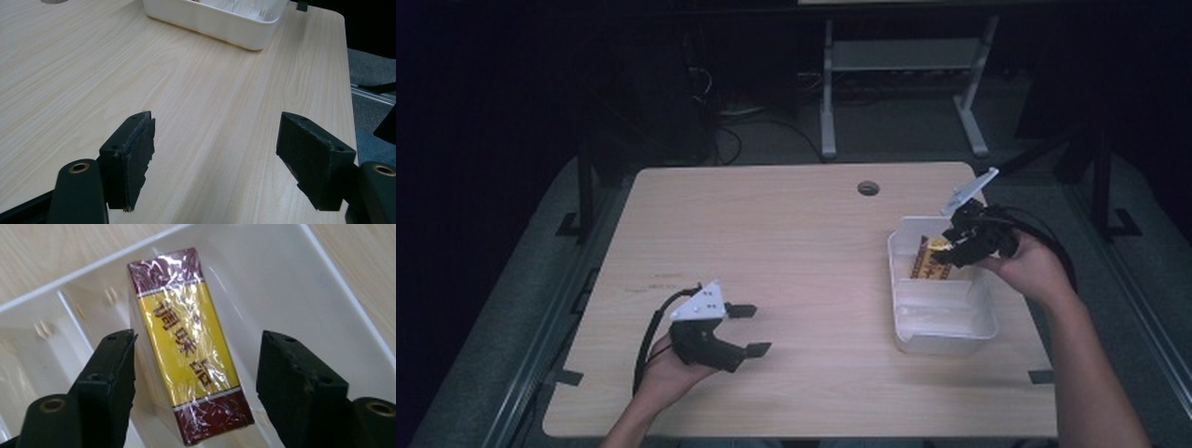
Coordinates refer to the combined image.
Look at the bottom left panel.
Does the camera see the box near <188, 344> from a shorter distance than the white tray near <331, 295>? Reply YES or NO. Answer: YES
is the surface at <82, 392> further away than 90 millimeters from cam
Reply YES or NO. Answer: NO
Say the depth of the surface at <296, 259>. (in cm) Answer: 21.8 centimeters
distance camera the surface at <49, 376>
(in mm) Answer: 191 millimeters
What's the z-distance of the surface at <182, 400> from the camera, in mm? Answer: 89 millimeters
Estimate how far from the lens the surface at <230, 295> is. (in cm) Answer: 23.5 centimeters
